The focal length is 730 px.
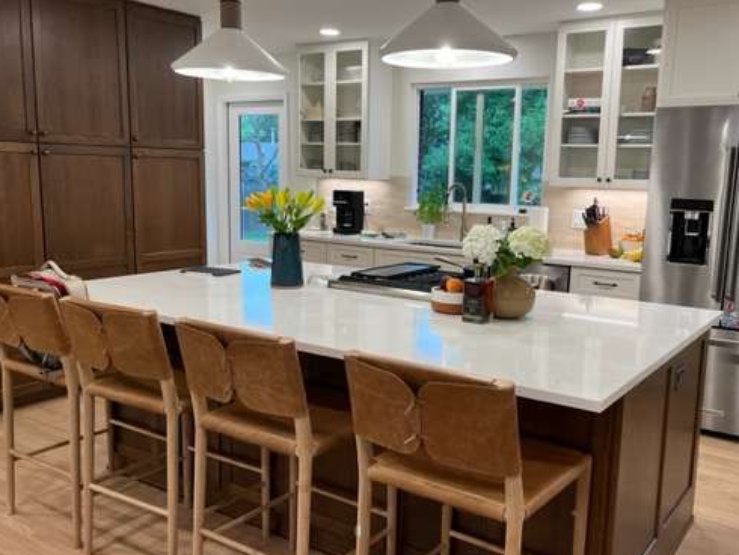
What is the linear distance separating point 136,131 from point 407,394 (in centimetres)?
359

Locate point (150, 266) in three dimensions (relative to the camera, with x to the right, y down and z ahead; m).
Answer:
(-1.47, -0.07, 4.95)

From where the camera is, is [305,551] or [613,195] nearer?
[305,551]

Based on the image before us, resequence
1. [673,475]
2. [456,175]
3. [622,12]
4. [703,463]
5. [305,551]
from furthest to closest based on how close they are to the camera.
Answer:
1. [456,175]
2. [622,12]
3. [703,463]
4. [673,475]
5. [305,551]

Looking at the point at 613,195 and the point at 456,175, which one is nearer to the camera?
the point at 613,195

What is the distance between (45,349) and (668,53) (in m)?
3.46

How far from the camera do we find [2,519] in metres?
3.02

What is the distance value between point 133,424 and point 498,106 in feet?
12.1

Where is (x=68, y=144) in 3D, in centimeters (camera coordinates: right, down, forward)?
(-178, -79, 440)

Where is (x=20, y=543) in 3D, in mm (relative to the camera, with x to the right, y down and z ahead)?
(-1334, 1020, 2830)

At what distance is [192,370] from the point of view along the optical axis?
2283 mm

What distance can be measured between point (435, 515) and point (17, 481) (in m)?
2.05

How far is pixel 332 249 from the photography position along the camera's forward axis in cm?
577

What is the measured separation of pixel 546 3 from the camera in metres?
4.33

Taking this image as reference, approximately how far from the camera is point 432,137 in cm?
599

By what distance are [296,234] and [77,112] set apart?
2.04 meters

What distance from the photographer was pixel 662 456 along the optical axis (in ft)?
8.02

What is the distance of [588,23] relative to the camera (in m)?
4.62

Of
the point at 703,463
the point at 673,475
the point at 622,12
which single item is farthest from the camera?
the point at 622,12

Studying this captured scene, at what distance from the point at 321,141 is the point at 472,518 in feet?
14.4

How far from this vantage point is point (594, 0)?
4192mm

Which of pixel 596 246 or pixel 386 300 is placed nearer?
pixel 386 300

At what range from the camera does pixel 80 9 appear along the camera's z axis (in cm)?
439
